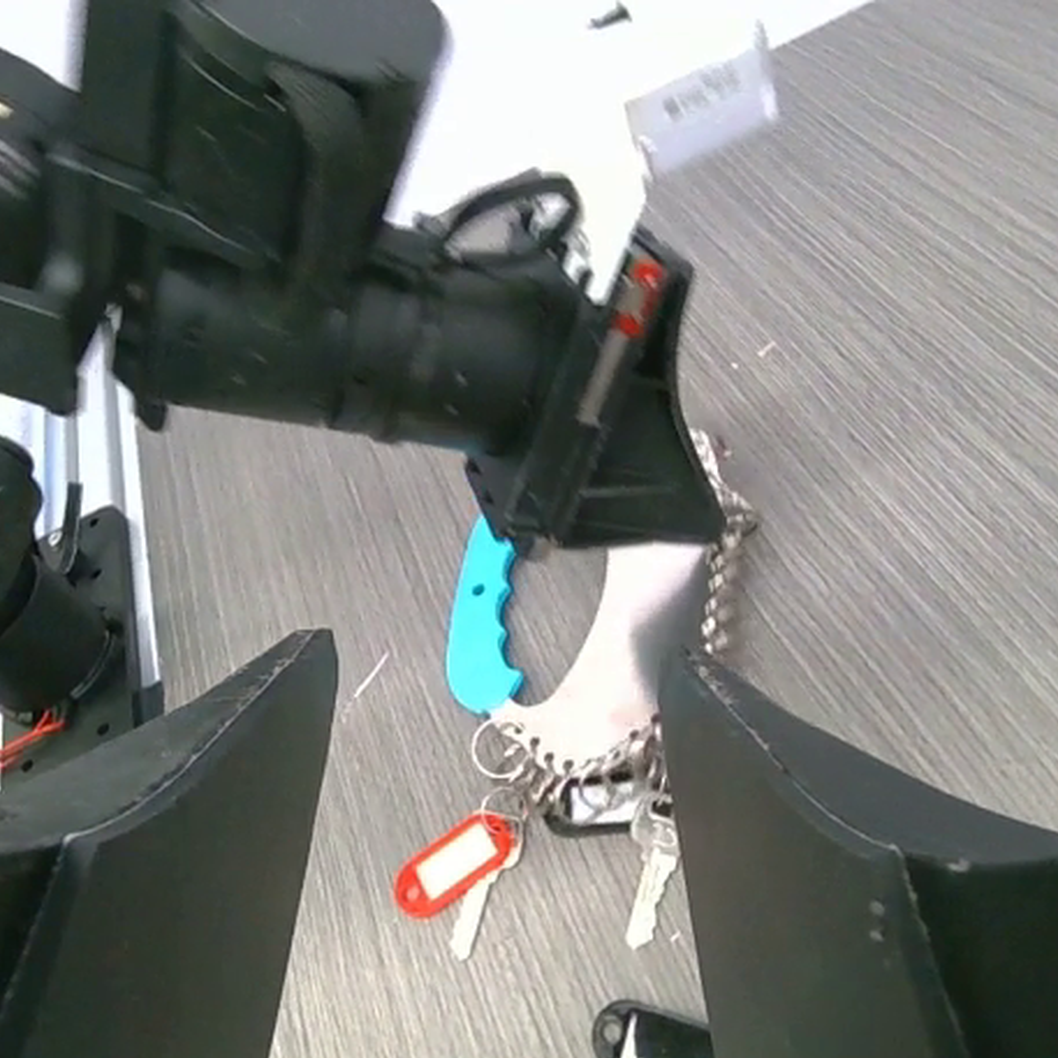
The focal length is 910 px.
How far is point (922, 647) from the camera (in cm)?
33.1
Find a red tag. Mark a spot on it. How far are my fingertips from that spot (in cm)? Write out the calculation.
Where the fingertips would meet: pixel (491, 664), depth: about 14.9 cm
Red tag: pixel (475, 846), depth: about 33.6 cm
Forward = object depth - fingertip depth = 33.6 - 14.9 = 18.7 cm
Right of the fingertips: about -0.9 cm
Down from the fingertips: about 9.0 cm
Straight-line distance = sqrt(forward^2 + right^2 + down^2) = sqrt(18.7^2 + (-0.9)^2 + 9.0^2) = 20.8 cm
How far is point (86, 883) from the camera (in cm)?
6.6
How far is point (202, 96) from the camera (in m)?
0.178
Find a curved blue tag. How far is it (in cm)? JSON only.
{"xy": [482, 677], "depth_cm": 37.0}
